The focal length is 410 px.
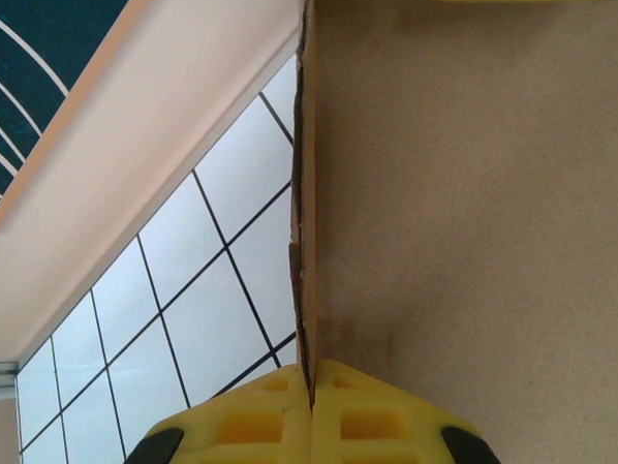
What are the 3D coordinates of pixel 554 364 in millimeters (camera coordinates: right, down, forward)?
(91, 49, 152)

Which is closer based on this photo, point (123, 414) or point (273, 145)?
point (273, 145)

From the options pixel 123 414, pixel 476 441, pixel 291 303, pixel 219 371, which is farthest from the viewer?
pixel 123 414

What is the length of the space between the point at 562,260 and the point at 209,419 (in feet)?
0.48

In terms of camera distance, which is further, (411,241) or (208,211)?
(208,211)

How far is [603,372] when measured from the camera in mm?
151

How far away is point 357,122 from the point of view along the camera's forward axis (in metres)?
0.16

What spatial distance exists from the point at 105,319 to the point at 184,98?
248 mm

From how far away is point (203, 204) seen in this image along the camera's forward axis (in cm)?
37.6

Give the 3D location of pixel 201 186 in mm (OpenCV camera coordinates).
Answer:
(-102, -43, 384)

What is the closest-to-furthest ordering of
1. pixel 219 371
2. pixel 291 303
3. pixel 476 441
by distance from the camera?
pixel 476 441
pixel 291 303
pixel 219 371

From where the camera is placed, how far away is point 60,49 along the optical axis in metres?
0.30

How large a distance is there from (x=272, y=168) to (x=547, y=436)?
0.25 meters

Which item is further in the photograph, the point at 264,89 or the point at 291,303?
the point at 264,89

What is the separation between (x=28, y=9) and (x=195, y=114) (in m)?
0.15

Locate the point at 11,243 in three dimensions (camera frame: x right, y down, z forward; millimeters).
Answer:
(-312, 12, 418)

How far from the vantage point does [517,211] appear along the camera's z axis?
0.16 meters

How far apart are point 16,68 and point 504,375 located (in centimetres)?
37.2

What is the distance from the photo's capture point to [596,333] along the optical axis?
0.505 feet

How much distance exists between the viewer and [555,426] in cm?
14.8

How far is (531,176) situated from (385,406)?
12.8cm

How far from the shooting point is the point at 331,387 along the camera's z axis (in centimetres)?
7.9

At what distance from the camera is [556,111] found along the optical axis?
0.538 feet
